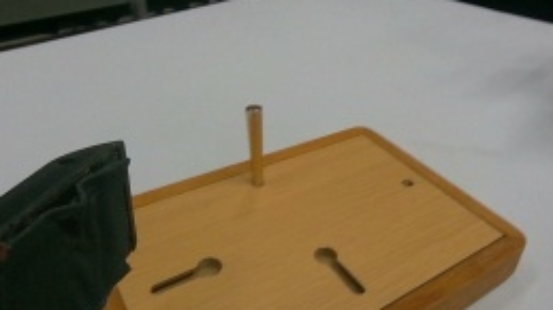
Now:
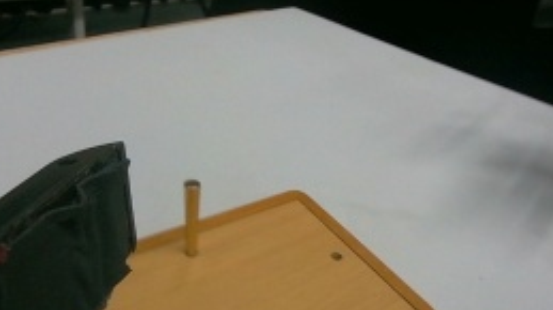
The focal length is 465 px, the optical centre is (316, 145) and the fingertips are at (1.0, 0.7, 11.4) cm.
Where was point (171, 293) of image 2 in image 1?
[240, 218]
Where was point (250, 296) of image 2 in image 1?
[320, 219]
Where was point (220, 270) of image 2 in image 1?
[288, 197]
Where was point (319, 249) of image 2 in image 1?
[388, 177]
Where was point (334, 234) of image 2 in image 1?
[403, 163]
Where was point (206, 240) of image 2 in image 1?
[271, 172]
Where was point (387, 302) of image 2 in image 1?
[466, 223]
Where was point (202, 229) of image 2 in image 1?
[267, 163]
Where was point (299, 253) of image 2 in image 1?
[369, 181]
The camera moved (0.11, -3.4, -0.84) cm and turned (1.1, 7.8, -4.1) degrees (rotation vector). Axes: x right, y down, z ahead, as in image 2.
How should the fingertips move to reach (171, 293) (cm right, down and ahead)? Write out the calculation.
Match in image 1: (240, 218)
Lens distortion: small
Without the rotation = (240, 218) rotated by (-1.1, -7.8, 4.1) degrees = (167, 222)
Parallax in y = 222 - 293 = -71 px
Pixels from centre = 222 - 145 = 77 px
Depth = (focal length · move down - pixels from centre · move ahead) / parallax = (465 · (-3.4) - 77 · (-0.84)) / (-71) = (-1581 - (-64.68)) / (-71) = -1516.32 / (-71) = 21.4 cm
Right of the camera = (x - centre x) · depth / focal length = (171 - 316) · 21.4 / 465 = -6.7 cm
Down from the camera = (y - centre y) · depth / focal length = (293 - 145) · 21.4 / 465 = 6.8 cm
From the fingertips = (right, down, depth) - fingertips = (-6.7, 6.8, 21.4) - (1.0, 0.7, 11.4) = (-7.7, 6.1, 10.0) cm
Between the fingers? no
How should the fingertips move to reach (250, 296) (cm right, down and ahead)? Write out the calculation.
Match in image 1: (320, 219)
Lens distortion: small
Without the rotation = (320, 219) rotated by (-1.1, -7.8, 4.1) degrees = (251, 227)
Parallax in y = 227 - 296 = -69 px
Pixels from centre = 227 - 145 = 82 px
Depth = (focal length · move down - pixels from centre · move ahead) / parallax = (465 · (-3.4) - 82 · (-0.84)) / (-69) = (-1581 - (-68.88)) / (-69) = -1512.12 / (-69) = 21.9 cm
Right of the camera = (x - centre x) · depth / focal length = (250 - 316) · 21.9 / 465 = -3.1 cm
Down from the camera = (y - centre y) · depth / focal length = (296 - 145) · 21.9 / 465 = 7.1 cm
From the fingertips = (right, down, depth) - fingertips = (-3.1, 7.1, 21.9) - (1.0, 0.7, 11.4) = (-4.1, 6.4, 10.5) cm
Between the fingers? no
